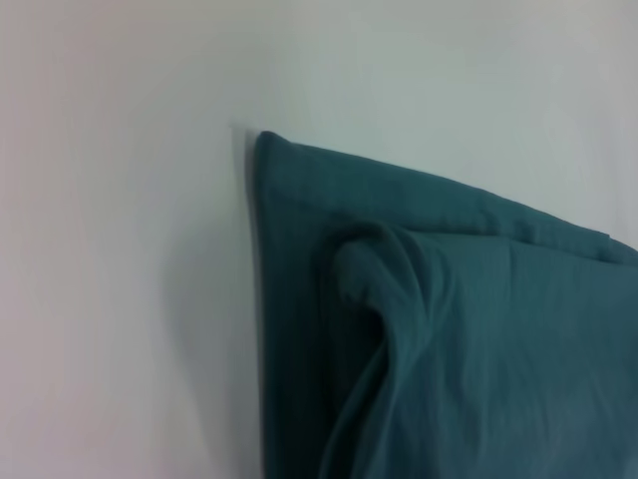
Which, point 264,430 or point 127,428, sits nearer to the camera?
point 127,428

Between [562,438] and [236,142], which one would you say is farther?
[562,438]

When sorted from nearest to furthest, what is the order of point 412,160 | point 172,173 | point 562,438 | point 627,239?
point 172,173
point 412,160
point 562,438
point 627,239

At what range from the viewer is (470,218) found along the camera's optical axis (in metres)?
0.32

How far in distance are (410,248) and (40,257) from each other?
125 millimetres

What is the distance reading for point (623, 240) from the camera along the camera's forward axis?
20.17 inches

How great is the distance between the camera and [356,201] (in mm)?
253

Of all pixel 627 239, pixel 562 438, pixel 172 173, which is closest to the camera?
pixel 172 173

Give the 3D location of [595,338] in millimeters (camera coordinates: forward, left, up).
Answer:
(393, -181, -61)

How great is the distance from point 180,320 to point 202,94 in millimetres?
77

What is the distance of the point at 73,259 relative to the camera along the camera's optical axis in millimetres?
165

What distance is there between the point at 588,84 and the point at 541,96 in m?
0.11

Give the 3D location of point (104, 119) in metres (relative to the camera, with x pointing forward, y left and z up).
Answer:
(0.178, 0.060, 0.036)

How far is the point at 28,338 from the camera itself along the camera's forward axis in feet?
0.50

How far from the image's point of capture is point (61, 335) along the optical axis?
0.524 ft

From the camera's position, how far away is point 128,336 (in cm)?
17.3

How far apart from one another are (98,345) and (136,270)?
0.02 meters

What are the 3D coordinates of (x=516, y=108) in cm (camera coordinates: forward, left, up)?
(39.3, -13.1, 8.7)

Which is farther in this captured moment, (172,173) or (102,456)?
(172,173)

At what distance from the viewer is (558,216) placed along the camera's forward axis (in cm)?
41.4

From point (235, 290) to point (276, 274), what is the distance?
0.059 feet

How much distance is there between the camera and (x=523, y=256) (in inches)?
13.28

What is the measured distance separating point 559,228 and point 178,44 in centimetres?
29.3
